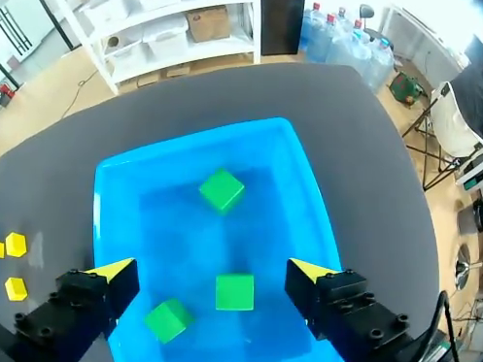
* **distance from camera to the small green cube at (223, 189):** 7 in
